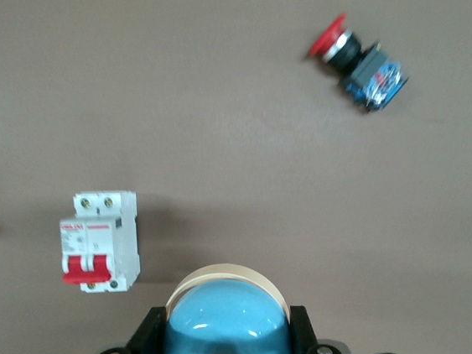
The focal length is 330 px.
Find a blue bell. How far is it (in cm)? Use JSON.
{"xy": [227, 335], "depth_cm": 12.4}
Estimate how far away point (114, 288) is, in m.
0.251
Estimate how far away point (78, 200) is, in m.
0.244
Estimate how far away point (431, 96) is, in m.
0.293
